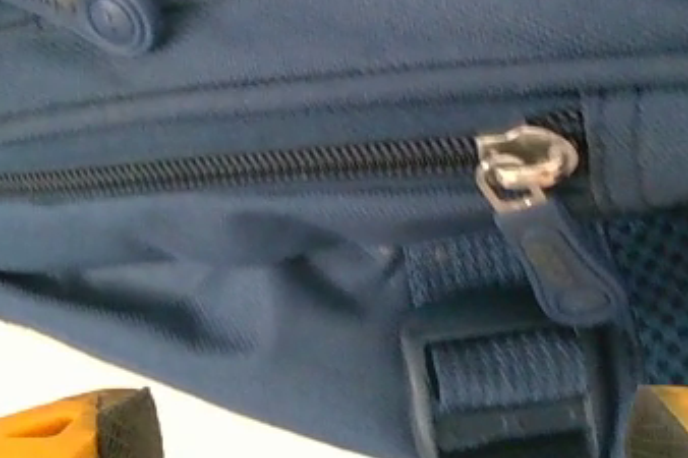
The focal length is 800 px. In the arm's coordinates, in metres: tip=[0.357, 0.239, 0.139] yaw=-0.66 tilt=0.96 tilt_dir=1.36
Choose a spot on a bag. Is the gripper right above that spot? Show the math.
Bag: at (387, 141)
Going straight down, the gripper lands at: (668, 432)
Gap right in the image ≈ -0.010 m
Gap up in the image ≈ 0.042 m
Image right, in the arm's axes = (cos(yaw), sin(yaw)) = (cos(-0.66), sin(-0.66)) = (0.790, -0.613)
Image up, in the arm's axes = (-sin(yaw), cos(yaw)) = (0.613, 0.790)
Move = gap right · image right + gap up · image up = -0.010 · (0.790, -0.613) + 0.042 · (0.613, 0.790) = (0.018, 0.039) m
New position = tip + move = (0.357, 0.239) + (0.018, 0.039) = (0.375, 0.278) m
Distance to move = √(0.018² + 0.039²) = 0.043 m
Lined up (within 0.02 m)? 0.043 ≥ 0.02, so no
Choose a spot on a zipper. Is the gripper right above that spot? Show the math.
Zipper: at (102, 7)
Going straight down, the gripper lands at: (668, 432)
Gap right in the image ≈ -0.038 m
Gap up in the image ≈ 0.058 m
Image right, in the arm's axes = (cos(yaw), sin(yaw)) = (cos(-0.66), sin(-0.66)) = (0.790, -0.613)
Image up, in the arm's axes = (-sin(yaw), cos(yaw)) = (0.613, 0.790)
Move = gap right · image right + gap up · image up = -0.038 · (0.790, -0.613) + 0.058 · (0.613, 0.790) = (0.006, 0.069) m
New position = tip + move = (0.357, 0.239) + (0.006, 0.069) = (0.363, 0.308) m
Distance to move = √(0.006² + 0.069²) = 0.069 m
Lined up (within 0.02 m)? 0.069 ≥ 0.02, so no
